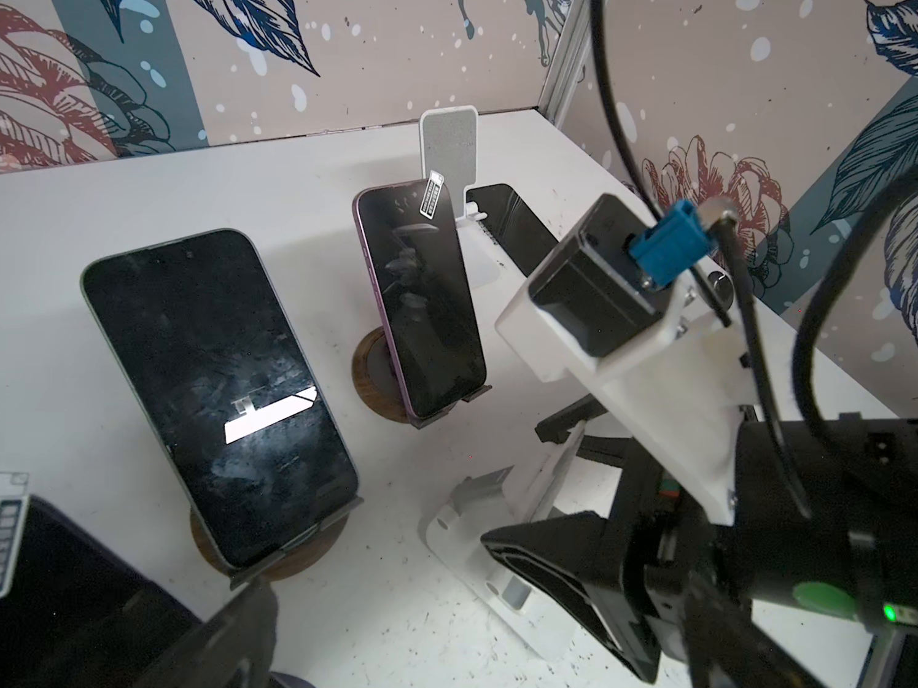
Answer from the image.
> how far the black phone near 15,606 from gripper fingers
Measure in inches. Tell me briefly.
Approximately 4.5 inches.
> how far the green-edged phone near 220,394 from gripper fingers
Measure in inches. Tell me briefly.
Approximately 6.4 inches.
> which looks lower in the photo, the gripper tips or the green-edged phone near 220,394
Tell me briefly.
In the photo, the gripper tips appear lower than the green-edged phone near 220,394.
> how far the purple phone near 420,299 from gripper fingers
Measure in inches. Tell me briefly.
Approximately 8.3 inches.
